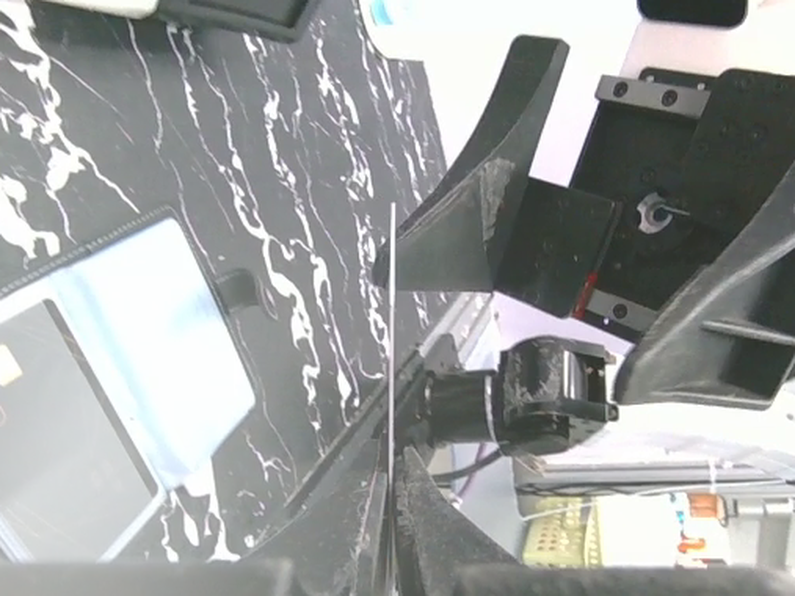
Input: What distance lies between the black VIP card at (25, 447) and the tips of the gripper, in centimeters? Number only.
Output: 12.4
